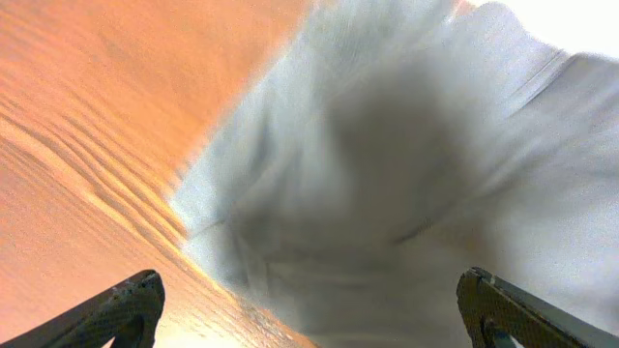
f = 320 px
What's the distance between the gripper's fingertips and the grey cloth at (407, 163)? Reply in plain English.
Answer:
Right now, the grey cloth at (407, 163) is 11.8 cm from the gripper tips.
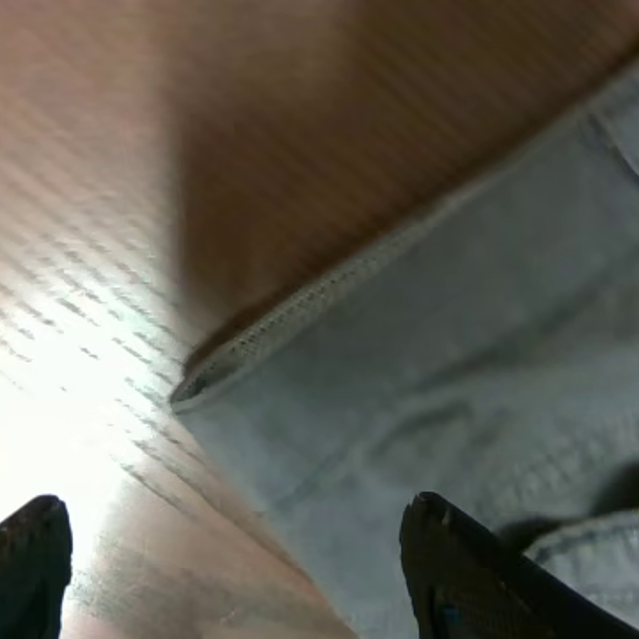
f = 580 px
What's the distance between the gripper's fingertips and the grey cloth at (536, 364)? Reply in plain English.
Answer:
Right now, the grey cloth at (536, 364) is 11.5 cm from the gripper tips.
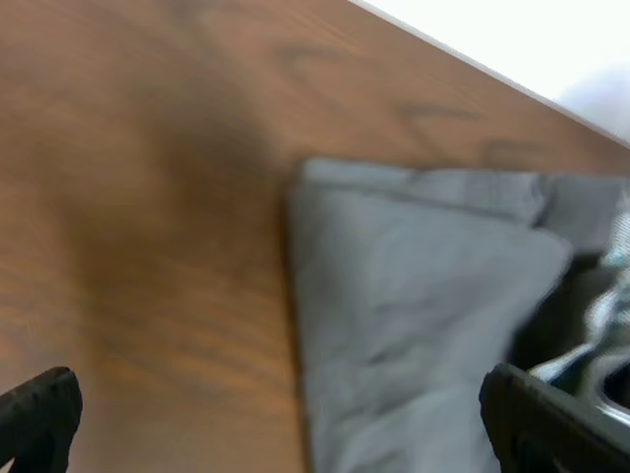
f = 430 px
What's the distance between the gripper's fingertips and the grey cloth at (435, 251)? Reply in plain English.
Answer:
Right now, the grey cloth at (435, 251) is 18.2 cm from the gripper tips.
